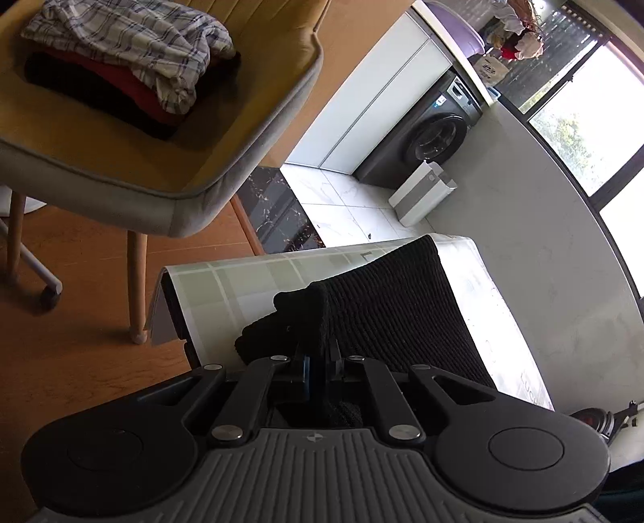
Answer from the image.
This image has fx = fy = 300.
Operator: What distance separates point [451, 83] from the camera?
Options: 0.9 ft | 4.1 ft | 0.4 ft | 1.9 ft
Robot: 4.1 ft
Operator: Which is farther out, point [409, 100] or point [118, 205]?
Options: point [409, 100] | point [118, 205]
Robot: point [409, 100]
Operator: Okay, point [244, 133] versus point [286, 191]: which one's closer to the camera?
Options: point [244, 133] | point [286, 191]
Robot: point [244, 133]
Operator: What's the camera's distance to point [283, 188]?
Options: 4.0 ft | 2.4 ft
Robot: 4.0 ft
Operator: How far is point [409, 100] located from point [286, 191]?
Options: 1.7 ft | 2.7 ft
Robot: 2.7 ft
